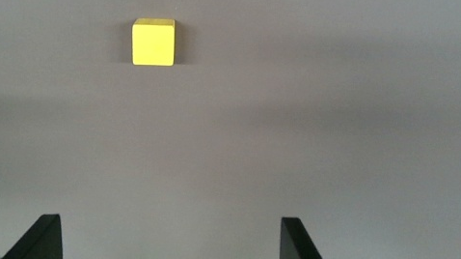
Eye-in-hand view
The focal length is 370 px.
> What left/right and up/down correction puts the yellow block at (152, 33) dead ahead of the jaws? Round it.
Approximately 0.04 meters left and 0.09 meters up.
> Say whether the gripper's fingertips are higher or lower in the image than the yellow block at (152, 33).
In the image, the gripper's fingertips appear lower than the yellow block at (152, 33).
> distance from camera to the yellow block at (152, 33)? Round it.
Close to 0.45 meters.
